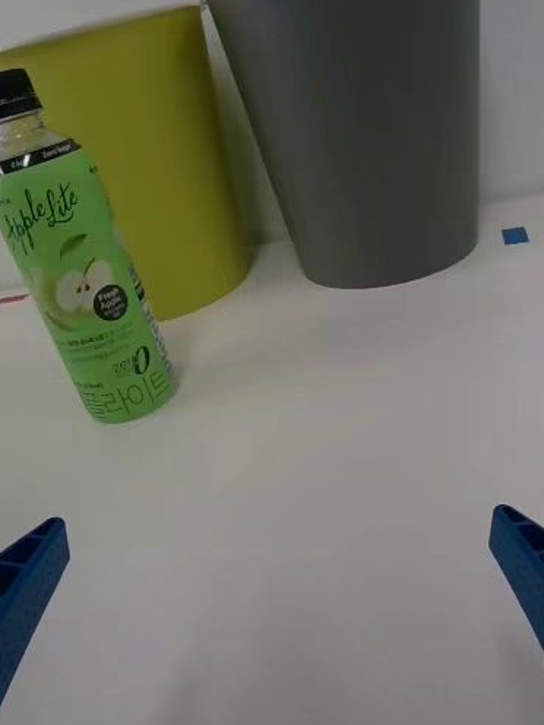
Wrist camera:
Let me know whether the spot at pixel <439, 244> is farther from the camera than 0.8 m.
no
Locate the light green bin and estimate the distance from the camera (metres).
<151, 142>, 0.44 m
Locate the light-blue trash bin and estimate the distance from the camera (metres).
This image doesn't seem to have a light-blue trash bin in it.
